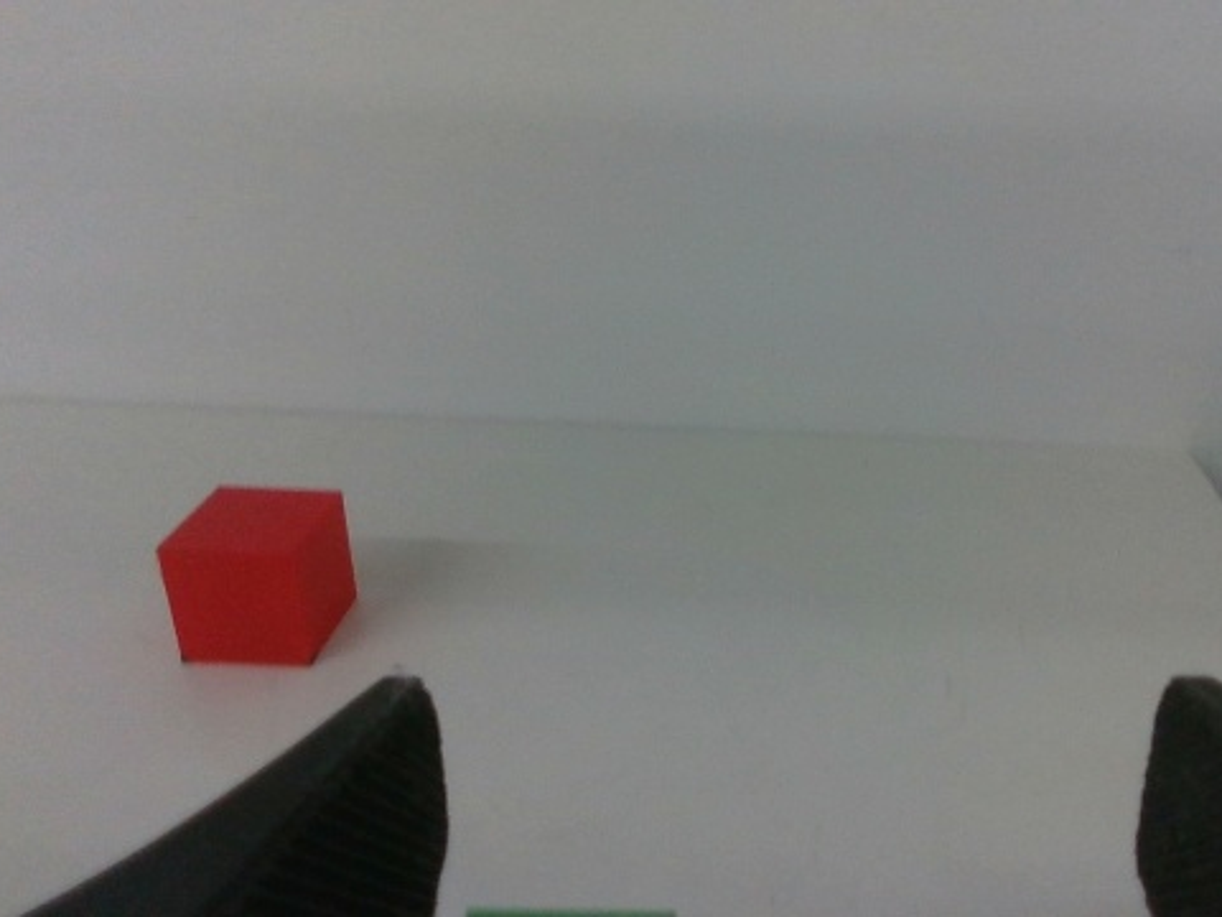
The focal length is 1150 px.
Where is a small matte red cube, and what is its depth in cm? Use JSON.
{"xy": [255, 576], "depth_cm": 42.3}
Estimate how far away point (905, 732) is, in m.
0.421
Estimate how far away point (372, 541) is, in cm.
51.6
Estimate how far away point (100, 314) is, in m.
0.644
